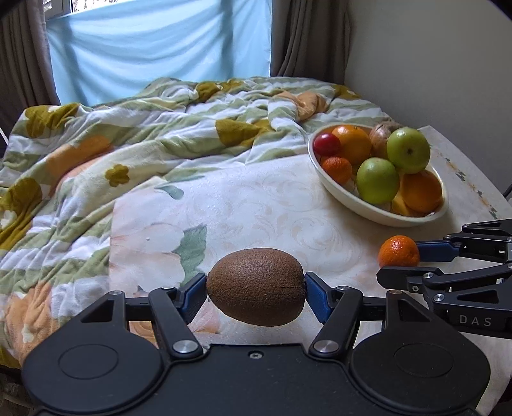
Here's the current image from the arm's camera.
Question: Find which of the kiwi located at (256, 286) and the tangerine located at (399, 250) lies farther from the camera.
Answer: tangerine

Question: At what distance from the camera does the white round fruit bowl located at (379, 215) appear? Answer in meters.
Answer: 0.209

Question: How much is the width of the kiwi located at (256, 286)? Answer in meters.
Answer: 0.055

